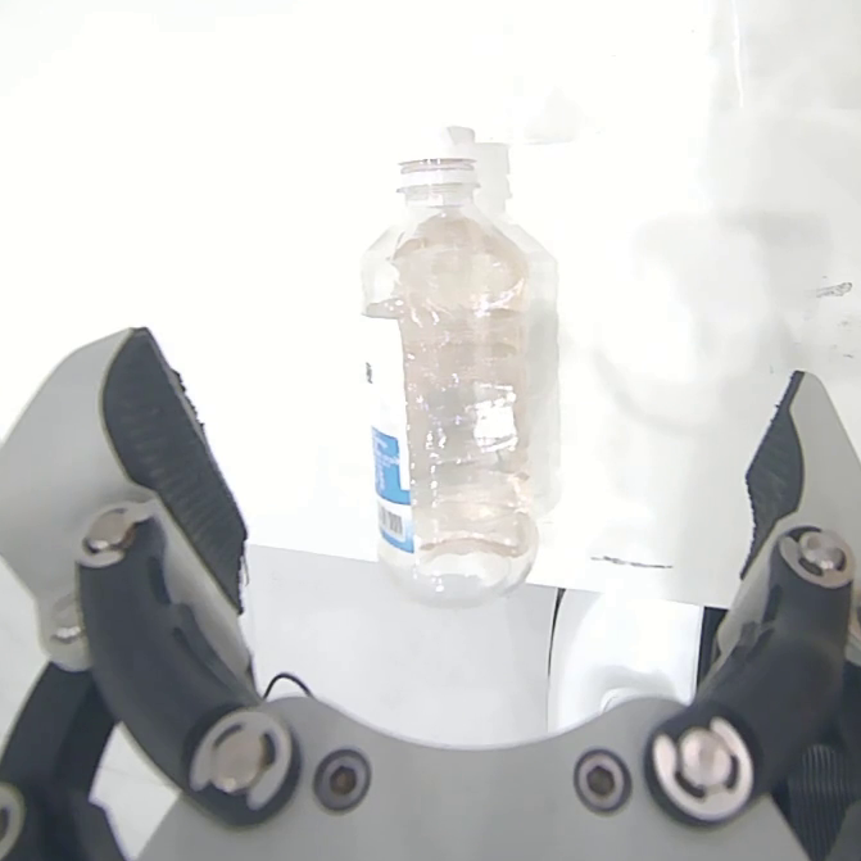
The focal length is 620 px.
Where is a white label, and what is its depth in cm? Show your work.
Pixel: (385, 358)
Endpoints: (381, 319), (395, 549)
Size in the image = √((395 - 381)² + (549 - 319)²) = 230 px
Physical size ≈ 8.9 cm
Depth = focal length · physical size / size in the image = 620 · 8.9 / 230 = 24.0 cm
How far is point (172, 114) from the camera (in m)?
0.28
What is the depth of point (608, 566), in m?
0.29
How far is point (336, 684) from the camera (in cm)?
114.1
